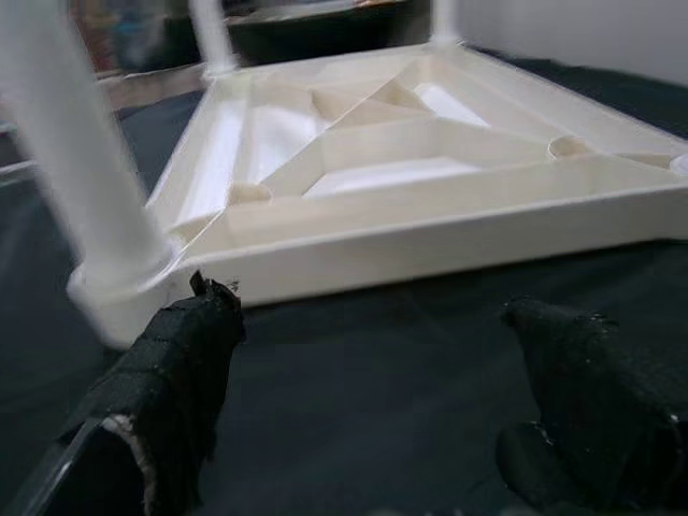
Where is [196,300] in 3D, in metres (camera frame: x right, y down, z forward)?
(-0.032, 0.009, 0.093)

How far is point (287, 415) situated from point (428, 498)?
0.199 ft

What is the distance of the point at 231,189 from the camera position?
0.851 ft

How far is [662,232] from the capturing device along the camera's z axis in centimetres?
22.9

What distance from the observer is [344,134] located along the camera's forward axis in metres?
0.338

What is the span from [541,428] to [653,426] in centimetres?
3.3

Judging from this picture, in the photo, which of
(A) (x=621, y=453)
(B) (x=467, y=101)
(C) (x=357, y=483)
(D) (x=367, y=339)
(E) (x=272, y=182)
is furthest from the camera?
(B) (x=467, y=101)

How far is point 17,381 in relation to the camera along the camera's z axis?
0.205 m

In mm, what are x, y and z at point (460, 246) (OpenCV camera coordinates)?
(56, -5, 220)

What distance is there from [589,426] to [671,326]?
145mm

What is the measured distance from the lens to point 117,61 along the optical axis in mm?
869

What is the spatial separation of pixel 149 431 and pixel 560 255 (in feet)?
0.725

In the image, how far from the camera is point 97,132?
0.544 feet

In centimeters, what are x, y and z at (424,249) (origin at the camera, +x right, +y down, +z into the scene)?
(3.7, -0.3, 21.9)

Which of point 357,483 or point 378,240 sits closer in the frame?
point 357,483

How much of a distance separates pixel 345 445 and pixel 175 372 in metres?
0.106

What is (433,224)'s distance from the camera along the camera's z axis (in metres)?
0.211

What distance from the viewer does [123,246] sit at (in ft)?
0.615

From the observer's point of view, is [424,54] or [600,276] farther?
[424,54]

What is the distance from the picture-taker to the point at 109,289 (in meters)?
0.191

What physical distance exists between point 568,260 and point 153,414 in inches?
8.64

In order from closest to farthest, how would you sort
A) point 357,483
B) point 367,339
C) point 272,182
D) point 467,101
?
point 357,483 < point 367,339 < point 272,182 < point 467,101

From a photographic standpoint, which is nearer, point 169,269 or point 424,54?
point 169,269
